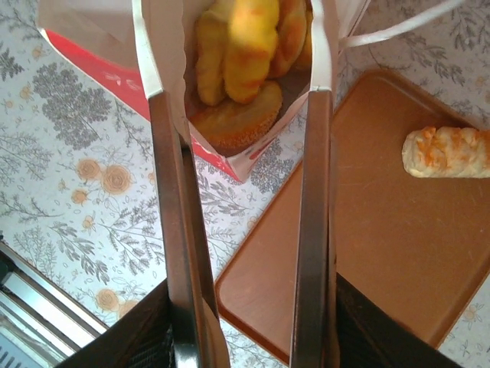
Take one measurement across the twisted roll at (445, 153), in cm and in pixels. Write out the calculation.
Physical size ~ 5.9 cm
Edge pixels: (445, 177), (446, 127)
Apparent size = sqrt((446 - 445)**2 + (177 - 127)**2) = 50 px
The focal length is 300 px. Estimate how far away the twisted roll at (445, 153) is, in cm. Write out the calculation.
Depth = focal length * physical size / apparent size = 300 * 5.9 / 50 = 35.4 cm
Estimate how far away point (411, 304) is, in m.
0.372
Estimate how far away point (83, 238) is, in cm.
39.6
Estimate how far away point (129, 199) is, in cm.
39.7
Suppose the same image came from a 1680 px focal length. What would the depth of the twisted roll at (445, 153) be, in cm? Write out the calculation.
Depth = focal length * physical size / apparent size = 1680 * 5.9 / 50 = 198.2 cm
